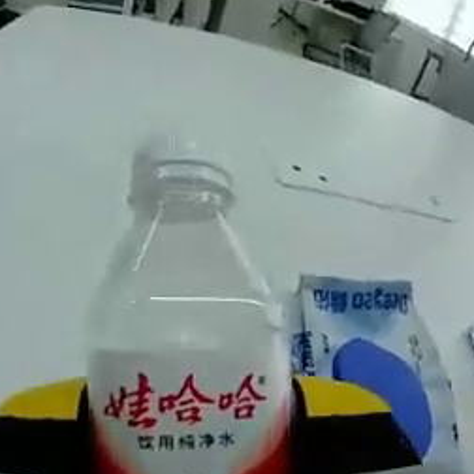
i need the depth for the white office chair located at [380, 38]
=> ~276.7 cm.
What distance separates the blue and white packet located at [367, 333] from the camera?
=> ~26.3 cm.
